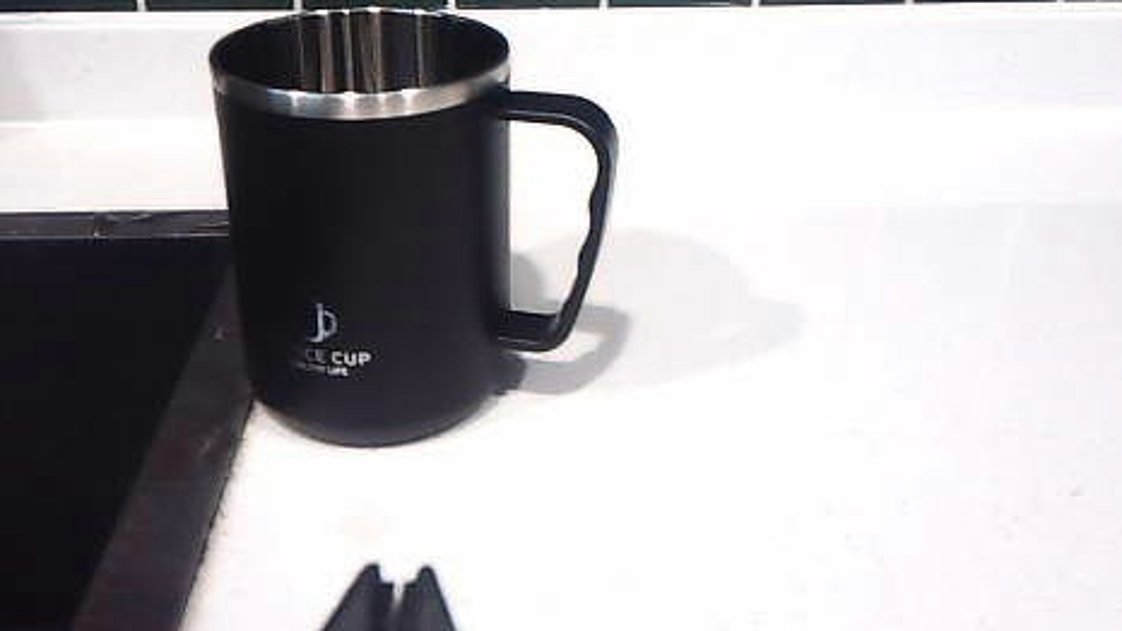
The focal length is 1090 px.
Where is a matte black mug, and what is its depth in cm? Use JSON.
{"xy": [371, 230], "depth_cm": 29.1}
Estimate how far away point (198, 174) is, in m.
0.503
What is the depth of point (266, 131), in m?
0.287
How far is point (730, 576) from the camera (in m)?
0.273
